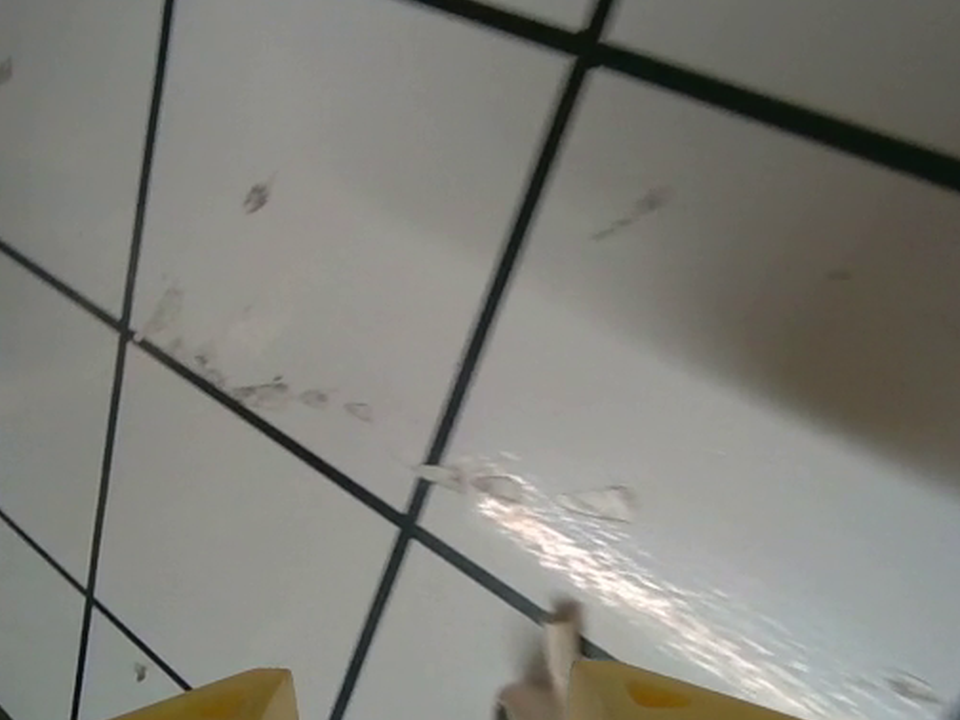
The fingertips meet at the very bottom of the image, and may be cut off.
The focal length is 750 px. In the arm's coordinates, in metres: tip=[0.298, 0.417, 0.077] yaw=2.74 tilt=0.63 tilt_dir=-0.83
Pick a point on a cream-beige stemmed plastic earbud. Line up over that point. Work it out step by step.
Cream-beige stemmed plastic earbud: at (530, 707)
Going straight down, the gripper lands at: (605, 543)
Gap right in the image ≈ -0.012 m
Gap up in the image ≈ -0.034 m
Image right, in the arm's axes = (cos(yaw), sin(yaw)) = (cos(2.74), sin(2.74)) = (-0.920, 0.391)
Image up, in the arm's axes = (-sin(yaw), cos(yaw)) = (-0.391, -0.920)
Move = gap right × image right + gap up × image up = -0.012 × (-0.920, 0.391) + (-0.034) × (-0.391, -0.920) = (0.024, 0.027) m
New position = tip + move = (0.298, 0.417) + (0.024, 0.027) = (0.322, 0.444) m
Length of the move = √(0.024² + 0.027²) = 0.036 m
Lined up to begin with (within 0.02 m)? 0.036 ≥ 0.02, so no
